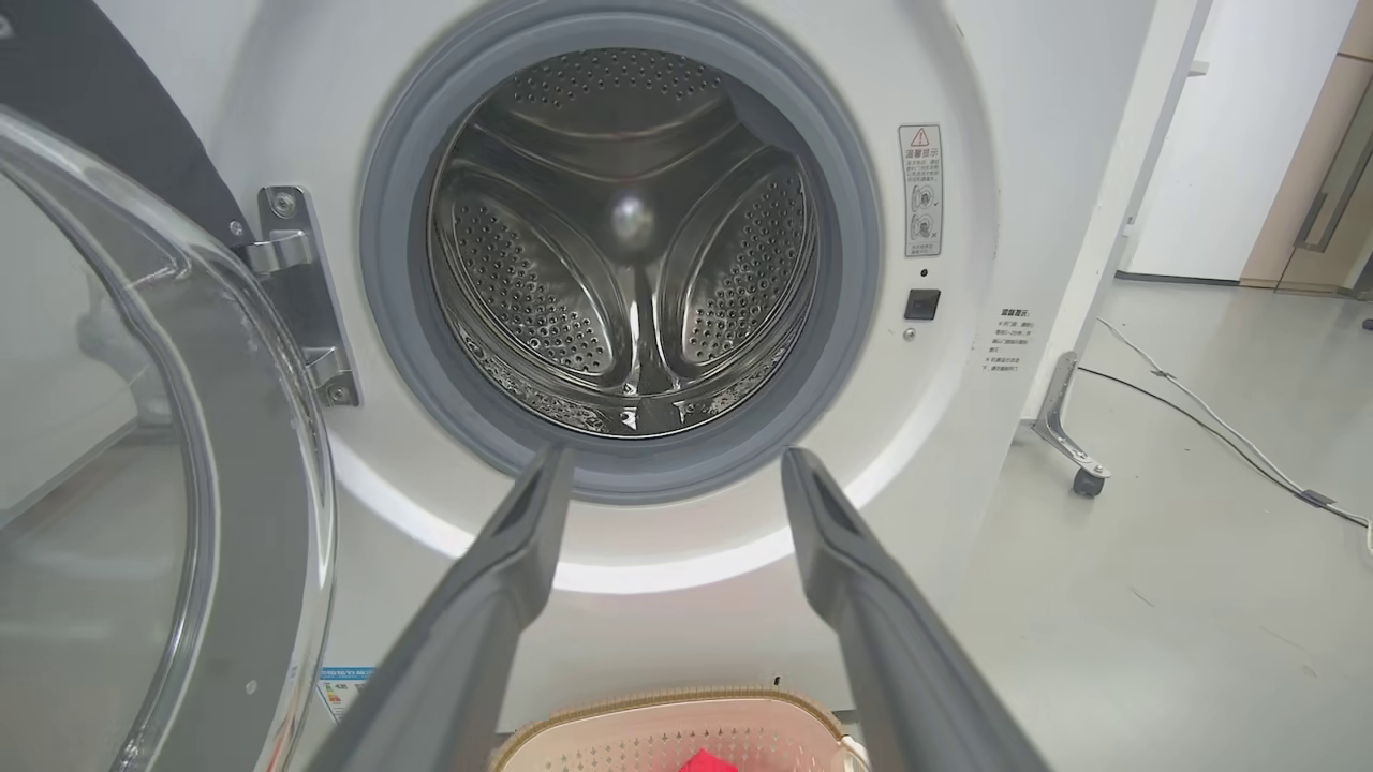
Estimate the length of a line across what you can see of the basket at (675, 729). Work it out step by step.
True size ≈ 24.1 cm
Opposite edges: (521, 729), (842, 729)
Size in pixels = 842 − 521 = 321 px
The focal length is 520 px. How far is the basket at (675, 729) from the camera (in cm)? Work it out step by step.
Depth = focal length × true size / size in pixels = 520 × 24.1 / 321 = 39.0 cm
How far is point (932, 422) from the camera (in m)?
0.37
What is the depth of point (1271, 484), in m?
1.00
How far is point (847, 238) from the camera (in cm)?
32.1
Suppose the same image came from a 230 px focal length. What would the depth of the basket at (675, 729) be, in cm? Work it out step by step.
Depth = focal length × true size / size in pixels = 230 × 24.1 / 321 = 17.3 cm
